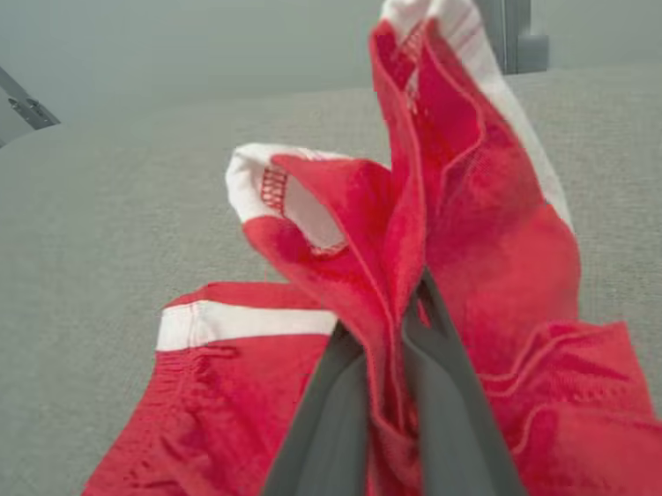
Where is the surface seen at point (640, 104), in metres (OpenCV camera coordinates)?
(0.185, -0.086, 0.239)

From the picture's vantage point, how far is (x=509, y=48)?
1.788ft

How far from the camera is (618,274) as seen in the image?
0.602 ft

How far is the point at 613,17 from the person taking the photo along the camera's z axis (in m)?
0.46

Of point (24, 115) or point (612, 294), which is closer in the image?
point (612, 294)

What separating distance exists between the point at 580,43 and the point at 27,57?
3.014 feet

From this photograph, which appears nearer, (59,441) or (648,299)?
(648,299)

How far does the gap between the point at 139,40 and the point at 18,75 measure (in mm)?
320

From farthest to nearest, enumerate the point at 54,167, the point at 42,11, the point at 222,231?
the point at 42,11, the point at 54,167, the point at 222,231

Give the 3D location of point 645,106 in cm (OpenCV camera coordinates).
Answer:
(18.7, -8.5, 23.7)

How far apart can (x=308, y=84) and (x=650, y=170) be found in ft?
1.89

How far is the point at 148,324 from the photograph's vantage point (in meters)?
0.26

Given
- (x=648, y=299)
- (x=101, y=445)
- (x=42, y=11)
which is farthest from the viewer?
(x=42, y=11)

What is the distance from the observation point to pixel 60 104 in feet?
2.97

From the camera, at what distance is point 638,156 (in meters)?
0.22

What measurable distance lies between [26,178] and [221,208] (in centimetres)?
25.0

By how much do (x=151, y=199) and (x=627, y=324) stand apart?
312mm

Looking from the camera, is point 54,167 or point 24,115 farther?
point 24,115

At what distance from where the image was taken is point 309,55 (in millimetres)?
656

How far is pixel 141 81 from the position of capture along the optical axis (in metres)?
0.80

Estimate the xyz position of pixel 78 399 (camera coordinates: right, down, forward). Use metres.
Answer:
(-0.137, 0.082, 0.249)

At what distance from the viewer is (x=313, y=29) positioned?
2.027 ft

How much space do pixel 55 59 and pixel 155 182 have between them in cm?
64.5
